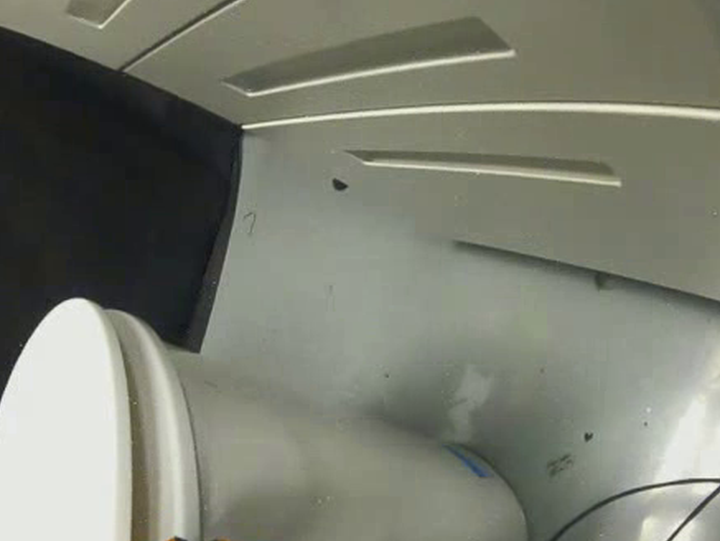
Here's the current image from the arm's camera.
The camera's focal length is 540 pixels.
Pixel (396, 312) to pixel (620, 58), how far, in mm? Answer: approximately 675 mm
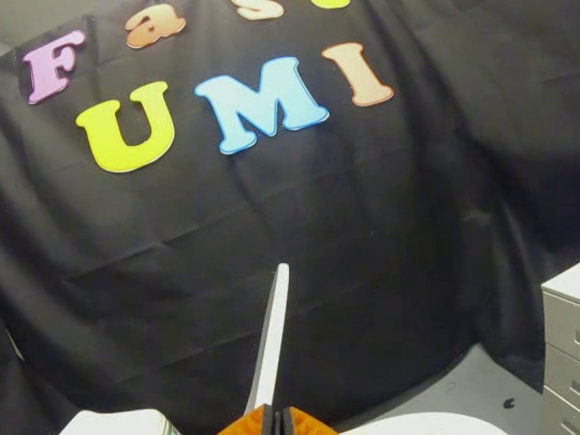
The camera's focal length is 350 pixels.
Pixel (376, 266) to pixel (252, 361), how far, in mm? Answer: approximately 538 mm
